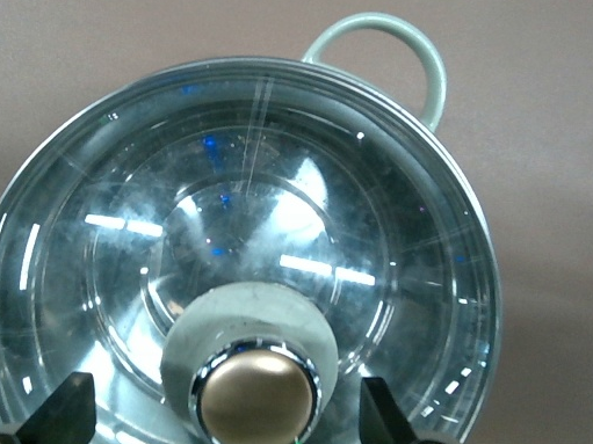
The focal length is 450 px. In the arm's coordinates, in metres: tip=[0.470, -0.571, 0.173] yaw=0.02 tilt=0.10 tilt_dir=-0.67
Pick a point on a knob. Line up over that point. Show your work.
Knob: at (255, 398)
Going straight down, the gripper lands at: (228, 399)
Gap right in the image ≈ 0.009 m
Gap up in the image ≈ 0.012 m
Image right, in the arm's axes = (cos(yaw), sin(yaw)) = (cos(0.02), sin(0.02)) = (1.000, 0.020)
Image up, in the arm's axes = (-sin(yaw), cos(yaw)) = (-0.020, 1.000)
Move = gap right · image right + gap up · image up = 0.009 · (1.000, 0.020) + 0.012 · (-0.020, 1.000) = (0.009, 0.012) m
Goal = tip + move = (0.470, -0.571) + (0.009, 0.012) = (0.479, -0.559) m
Length of the move = √(0.009² + 0.012²) = 0.015 m
Already lined up (within 0.02 m)? 0.015 < 0.02, so yes
